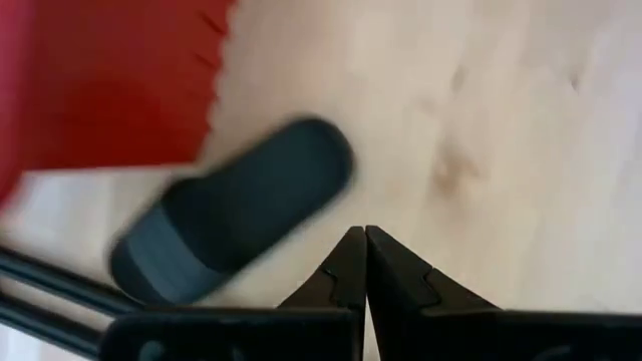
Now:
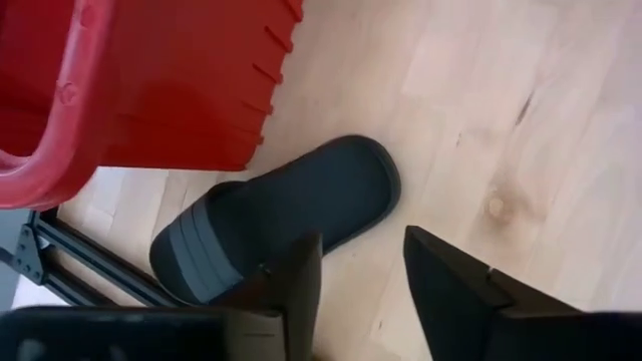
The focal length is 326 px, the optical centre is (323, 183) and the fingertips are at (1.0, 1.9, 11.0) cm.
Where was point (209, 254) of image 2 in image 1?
[173, 254]
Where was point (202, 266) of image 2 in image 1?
[166, 267]
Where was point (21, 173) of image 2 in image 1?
out of view
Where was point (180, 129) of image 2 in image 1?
[123, 127]
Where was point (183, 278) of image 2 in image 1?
[147, 282]
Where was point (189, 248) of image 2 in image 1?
[151, 251]
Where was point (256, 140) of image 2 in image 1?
[203, 129]
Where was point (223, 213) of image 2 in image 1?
[183, 209]
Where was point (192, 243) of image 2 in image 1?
[154, 246]
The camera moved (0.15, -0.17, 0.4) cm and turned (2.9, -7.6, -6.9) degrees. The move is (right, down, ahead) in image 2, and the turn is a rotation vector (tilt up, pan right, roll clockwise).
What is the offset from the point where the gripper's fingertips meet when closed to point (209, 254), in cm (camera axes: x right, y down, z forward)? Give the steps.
In image 1: (173, 254)
Lens distortion: small
Corrected for the turn = (173, 254) rotated by (-2.9, 7.6, 6.9) degrees = (213, 252)
Shift in x = 213 − 209 = 4 px, too small to triangulate
Depth by eye ≈ 28.8 cm
Right of the camera = (x − centre x) × depth / focal length = (209 − 323) × 28.8 / 326 = -10.1 cm
Down from the camera = (y − centre y) × depth / focal length = (254 − 183) × 28.8 / 326 = 6.3 cm
From the fingertips = (right, down, depth) − fingertips = (-10.1, 6.3, 28.8) − (1.0, 1.9, 11.0) = (-11.1, 4.4, 17.8) cm
Between the fingers? no
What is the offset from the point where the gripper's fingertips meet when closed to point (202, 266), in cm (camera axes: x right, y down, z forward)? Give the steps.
In image 1: (166, 267)
Lens distortion: small
Corrected for the turn = (166, 267) rotated by (-2.9, 7.6, 6.9) degrees = (205, 263)
Shift in x = 205 − 202 = 3 px, too small to triangulate
Depth by eye ≈ 29.3 cm
Right of the camera = (x − centre x) × depth / focal length = (202 − 323) × 29.3 / 326 = -10.9 cm
Down from the camera = (y − centre y) × depth / focal length = (266 − 183) × 29.3 / 326 = 7.5 cm
From the fingertips = (right, down, depth) − fingertips = (-10.9, 7.5, 29.3) − (1.0, 1.9, 11.0) = (-11.9, 5.6, 18.3) cm
Between the fingers? no
